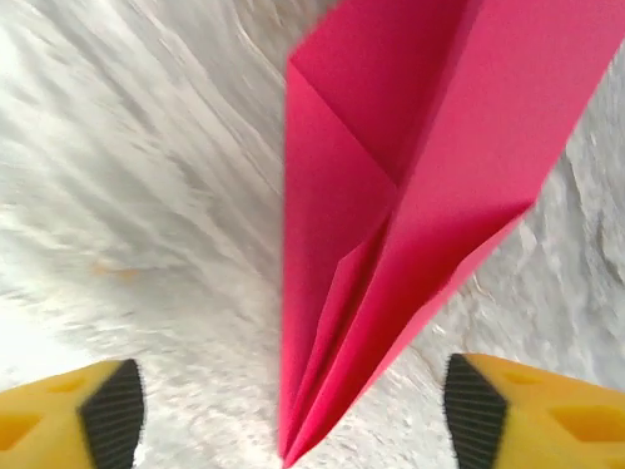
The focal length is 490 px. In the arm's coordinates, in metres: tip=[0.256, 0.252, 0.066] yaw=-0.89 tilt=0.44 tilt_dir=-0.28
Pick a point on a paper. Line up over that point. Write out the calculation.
Paper: pixel (405, 124)
Where the gripper would land: (223, 282)
Gap right in the image ~ 0.059 m
Gap up in the image ~ 0.045 m
Image right, in the arm's axes = (cos(yaw), sin(yaw)) = (cos(-0.89), sin(-0.89)) = (0.629, -0.777)
Image up, in the arm's axes = (-sin(yaw), cos(yaw)) = (0.777, 0.629)
Move = gap right * image right + gap up * image up = 0.059 * (0.629, -0.777) + 0.045 * (0.777, 0.629) = (0.072, -0.018) m
New position = tip + move = (0.256, 0.252) + (0.072, -0.018) = (0.328, 0.234) m
Distance to move = sqrt(0.072**2 + (-0.018)**2) = 0.074 m
Lined up before moving (within 0.02 m)? 0.074 >= 0.02, so no
